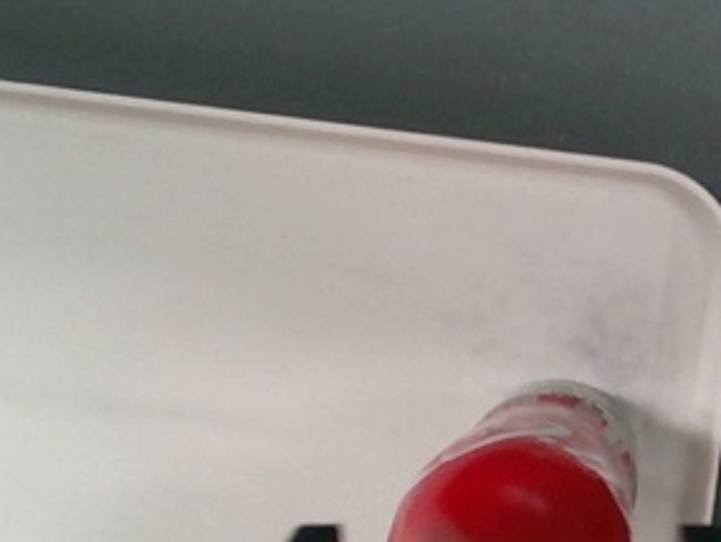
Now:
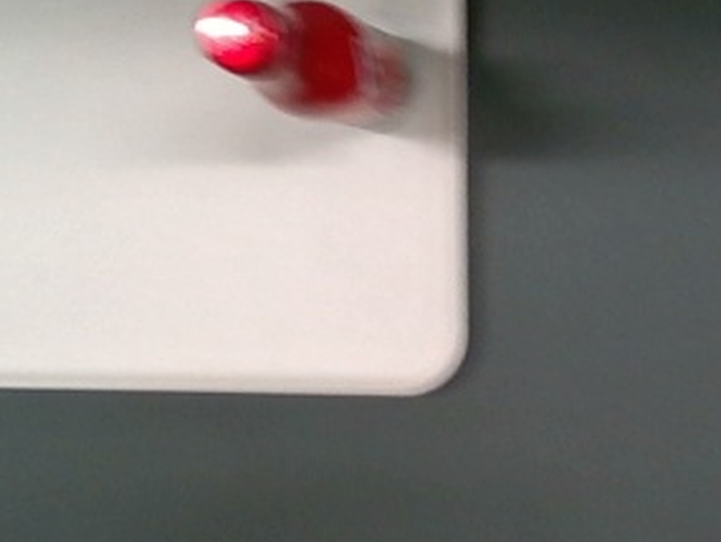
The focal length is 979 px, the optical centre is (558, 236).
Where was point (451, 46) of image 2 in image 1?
[702, 425]
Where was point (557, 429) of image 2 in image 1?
out of view
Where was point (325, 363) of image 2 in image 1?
out of view
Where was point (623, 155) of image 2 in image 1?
out of view
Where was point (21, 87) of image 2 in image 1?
out of view
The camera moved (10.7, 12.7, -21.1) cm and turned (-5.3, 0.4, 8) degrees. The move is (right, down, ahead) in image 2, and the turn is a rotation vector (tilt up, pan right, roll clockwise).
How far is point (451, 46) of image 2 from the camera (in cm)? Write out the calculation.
In image 1: (702, 425)
Lens distortion: small
Without the rotation = (702, 425) rotated by (5.3, -0.4, -8) degrees = (712, 312)
Shift in y = 312 − 46 = 266 px
Pixels from centre = 312 − 236 = 76 px
Depth = (focal length × move down − pixels from centre × move ahead) / shift = (979 × 12.7 − 76 × (-21.1)) / 266 = (12433.3 − (-1603.6)) / 266 = 14036.9 / 266 = 52.8 cm
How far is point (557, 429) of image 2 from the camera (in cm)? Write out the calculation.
In image 1: out of view, so can't triangulate
Depth by eye ≈ 53.8 cm
